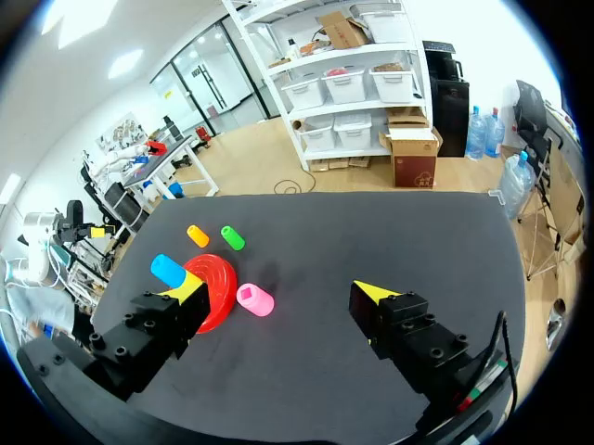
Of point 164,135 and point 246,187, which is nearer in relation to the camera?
point 246,187

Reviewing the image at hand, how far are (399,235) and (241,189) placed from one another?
1955 mm

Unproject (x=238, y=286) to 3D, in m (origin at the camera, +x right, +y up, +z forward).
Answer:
(-0.089, -0.131, 0.341)

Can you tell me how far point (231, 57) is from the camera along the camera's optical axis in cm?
315.1

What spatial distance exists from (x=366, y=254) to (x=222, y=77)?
478.9 cm

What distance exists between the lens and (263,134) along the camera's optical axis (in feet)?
9.884

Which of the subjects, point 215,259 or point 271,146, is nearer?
point 215,259

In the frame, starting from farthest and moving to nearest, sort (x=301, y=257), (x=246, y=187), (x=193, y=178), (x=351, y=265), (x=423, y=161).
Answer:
1. (x=193, y=178)
2. (x=246, y=187)
3. (x=423, y=161)
4. (x=301, y=257)
5. (x=351, y=265)

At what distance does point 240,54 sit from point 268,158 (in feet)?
9.856

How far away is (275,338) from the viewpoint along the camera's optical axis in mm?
252

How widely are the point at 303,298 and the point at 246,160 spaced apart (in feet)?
8.174

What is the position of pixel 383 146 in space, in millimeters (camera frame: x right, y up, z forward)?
(784, 561, 1367)

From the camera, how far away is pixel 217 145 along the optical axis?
365.6 cm

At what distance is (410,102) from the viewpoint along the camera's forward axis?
97.4cm

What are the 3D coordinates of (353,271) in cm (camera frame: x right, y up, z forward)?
(10.3, -8.4, 28.2)

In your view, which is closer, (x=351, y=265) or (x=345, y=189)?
(x=351, y=265)

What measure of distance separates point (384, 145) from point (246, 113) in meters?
3.572

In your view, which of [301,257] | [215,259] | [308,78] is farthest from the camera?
[308,78]

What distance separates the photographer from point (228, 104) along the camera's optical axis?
391.9 centimetres

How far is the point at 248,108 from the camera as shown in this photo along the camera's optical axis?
385.2 cm

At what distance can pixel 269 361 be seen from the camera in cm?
22.9

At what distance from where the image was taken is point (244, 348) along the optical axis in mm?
255

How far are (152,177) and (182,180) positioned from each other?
1.714 m
